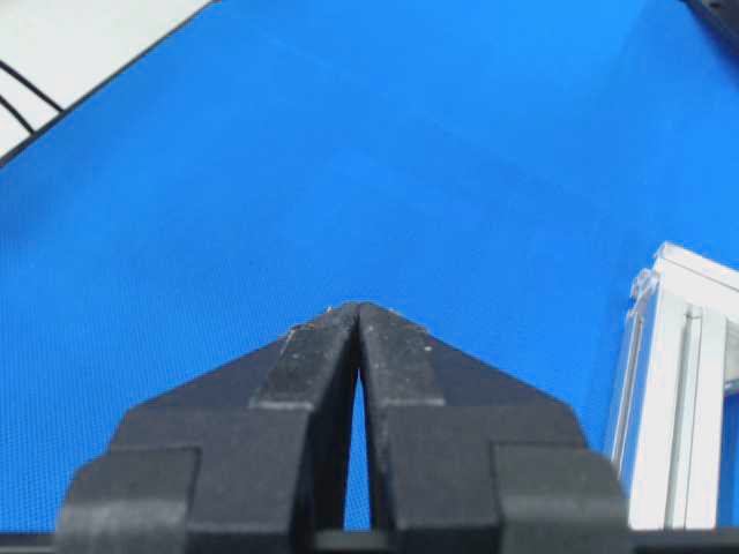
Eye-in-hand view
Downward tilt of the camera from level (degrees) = 47
